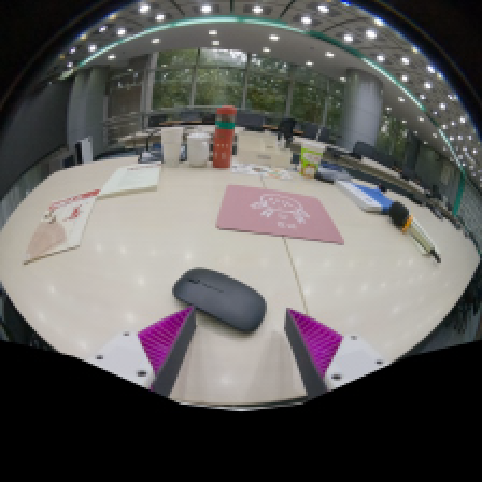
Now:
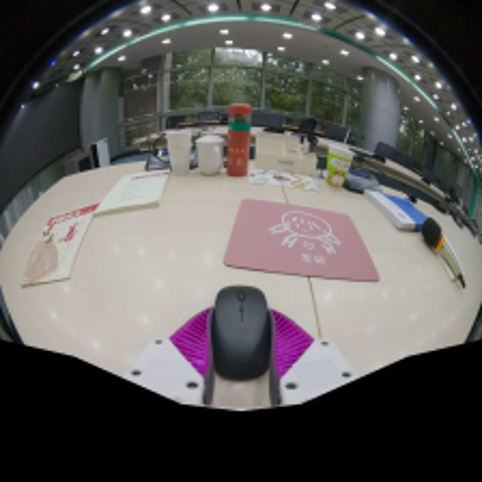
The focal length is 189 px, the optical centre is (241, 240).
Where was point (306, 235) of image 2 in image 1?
[281, 210]
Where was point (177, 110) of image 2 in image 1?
[159, 110]
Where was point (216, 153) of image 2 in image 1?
[204, 148]
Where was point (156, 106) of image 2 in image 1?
[139, 105]
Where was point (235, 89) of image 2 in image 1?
[217, 89]
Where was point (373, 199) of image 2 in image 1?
[342, 187]
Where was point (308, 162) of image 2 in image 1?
[284, 157]
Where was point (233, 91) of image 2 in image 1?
[215, 91]
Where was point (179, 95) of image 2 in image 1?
[162, 95]
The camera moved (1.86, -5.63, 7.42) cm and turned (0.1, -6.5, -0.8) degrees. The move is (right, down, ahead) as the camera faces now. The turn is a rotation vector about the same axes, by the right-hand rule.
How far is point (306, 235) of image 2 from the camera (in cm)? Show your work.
Match in image 1: (281, 210)
Lens distortion: small
Corrected for the turn = (281, 210) rotated by (-0.1, 6.5, 0.8) degrees = (304, 210)
Disparity in y = 210 - 235 = -25 px
Pixels from centre = 210 - 240 = -30 px
Depth = (focal length * move down - pixels from centre * move ahead) / disparity = (189 * (-5.63) - (-30) * 7.42) / (-25) = (-1064.07 - (-222.6)) / (-25) = -841.47 / (-25) = 33.7 cm
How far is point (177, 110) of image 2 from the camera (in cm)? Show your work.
Match in image 1: (159, 110)
Lens distortion: too large to triangulate
Estimated depth ~ 386.1 cm
